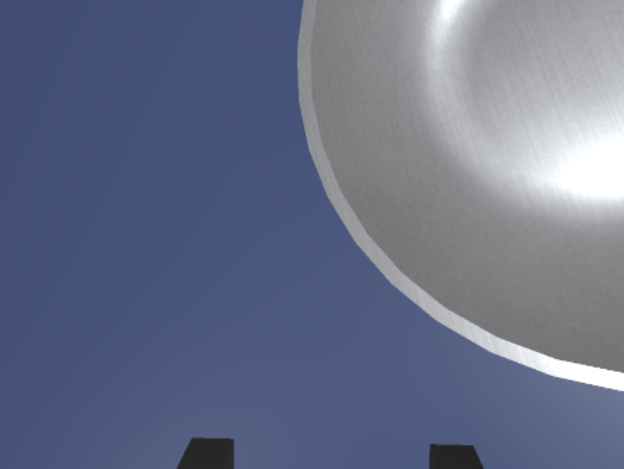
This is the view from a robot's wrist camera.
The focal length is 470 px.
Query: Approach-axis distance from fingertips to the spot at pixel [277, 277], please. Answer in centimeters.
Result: ~2.0 centimeters
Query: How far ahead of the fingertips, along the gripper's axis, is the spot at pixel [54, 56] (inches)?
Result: ~2.0 inches
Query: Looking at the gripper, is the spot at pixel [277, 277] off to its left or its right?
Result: Left
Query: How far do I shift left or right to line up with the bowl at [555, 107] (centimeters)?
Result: Right: 5.0 centimeters
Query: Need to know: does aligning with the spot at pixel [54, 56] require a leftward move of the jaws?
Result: Yes
